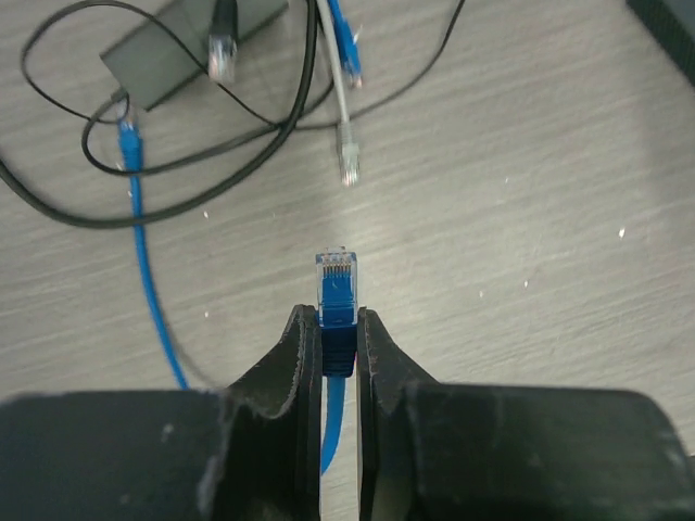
measured depth of point (110,46) (inches) ... 11.5
the blue plug seen at (336,284) camera distance (inches) ... 5.1
distance from camera to the small dark power brick seen at (179,49) (inches) ... 11.5
camera range gap point (244,245) over point (62,434) (inches) ... 10.9
3D distance between the blue plug seen at (336,284) and the small dark power brick seen at (179,49) (inches) ... 9.9
measured distance point (244,245) to point (62,434) (inches) ... 11.2
point (627,142) distance from lens (inches) ... 12.1
